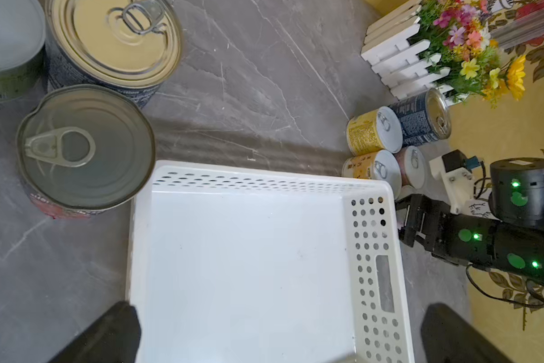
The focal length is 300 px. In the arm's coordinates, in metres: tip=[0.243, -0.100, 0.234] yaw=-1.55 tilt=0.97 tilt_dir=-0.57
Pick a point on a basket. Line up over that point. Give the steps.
Basket: pixel (377, 288)
Spot straight below the gripper: (140, 278)
Gap right in the picture ≈ 0.328 m
Gap up in the picture ≈ -0.036 m
Picture right, in the arm's axes = (cos(yaw), sin(yaw)) = (cos(-1.55), sin(-1.55)) = (0.021, -1.000)
Picture up, in the arm's axes = (-sin(yaw), cos(yaw)) = (1.000, 0.021)
Move = gap right × picture right + gap up × picture up = 0.328 × (0.021, -1.000) + (-0.036) × (1.000, 0.021) = (-0.029, -0.329) m
Goal = tip + move = (0.243, -0.100) + (-0.029, -0.329) = (0.214, -0.429) m
Distance to move = √((-0.029)² + (-0.329)²) = 0.330 m
Lined up already (within 0.02 m)? 0.330 ≥ 0.02, so no
